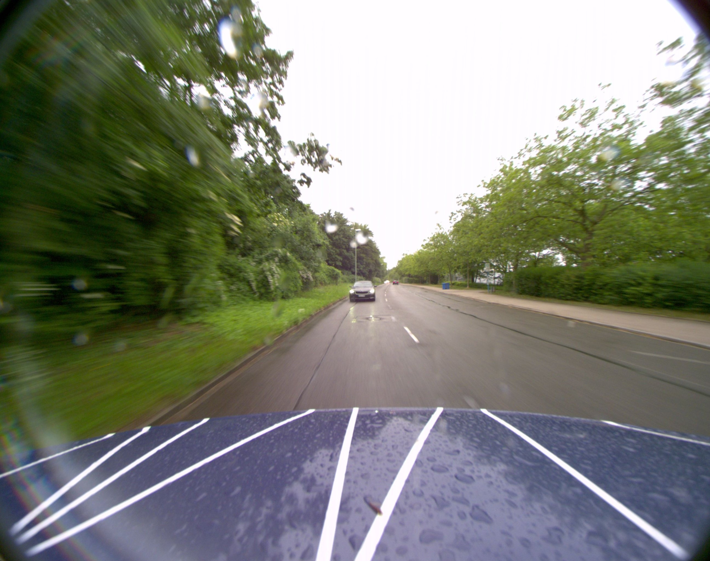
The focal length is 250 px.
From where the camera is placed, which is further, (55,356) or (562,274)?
(562,274)

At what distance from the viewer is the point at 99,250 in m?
4.06

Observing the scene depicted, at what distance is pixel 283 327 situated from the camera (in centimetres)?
746

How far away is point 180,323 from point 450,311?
1175 cm

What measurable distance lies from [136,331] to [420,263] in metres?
67.3

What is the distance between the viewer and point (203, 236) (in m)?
5.91

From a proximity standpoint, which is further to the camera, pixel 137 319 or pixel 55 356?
pixel 137 319

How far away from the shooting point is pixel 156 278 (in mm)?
4974

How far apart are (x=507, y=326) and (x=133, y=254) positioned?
11.0m

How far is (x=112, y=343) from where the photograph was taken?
4745 mm

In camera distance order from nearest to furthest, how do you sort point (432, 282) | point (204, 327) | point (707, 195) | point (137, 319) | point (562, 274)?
point (137, 319)
point (204, 327)
point (707, 195)
point (562, 274)
point (432, 282)

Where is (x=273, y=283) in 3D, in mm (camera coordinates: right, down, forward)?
(-3999, 32, 12067)

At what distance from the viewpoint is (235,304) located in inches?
394

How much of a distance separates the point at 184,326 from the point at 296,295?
11.0 meters

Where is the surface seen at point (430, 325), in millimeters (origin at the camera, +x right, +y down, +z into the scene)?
(2762, 1579, 9252)

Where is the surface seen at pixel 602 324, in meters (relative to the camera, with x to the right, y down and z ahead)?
(9.53, 1.60, 9.64)

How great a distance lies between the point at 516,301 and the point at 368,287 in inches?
460

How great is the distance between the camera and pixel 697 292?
9.61 metres

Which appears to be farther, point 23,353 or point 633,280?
point 633,280

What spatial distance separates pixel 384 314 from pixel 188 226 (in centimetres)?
882

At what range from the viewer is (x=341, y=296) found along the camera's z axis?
67.9 feet

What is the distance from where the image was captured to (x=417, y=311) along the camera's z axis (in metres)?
13.3

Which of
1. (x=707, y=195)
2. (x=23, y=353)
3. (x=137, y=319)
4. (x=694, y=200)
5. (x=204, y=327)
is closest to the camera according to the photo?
(x=23, y=353)
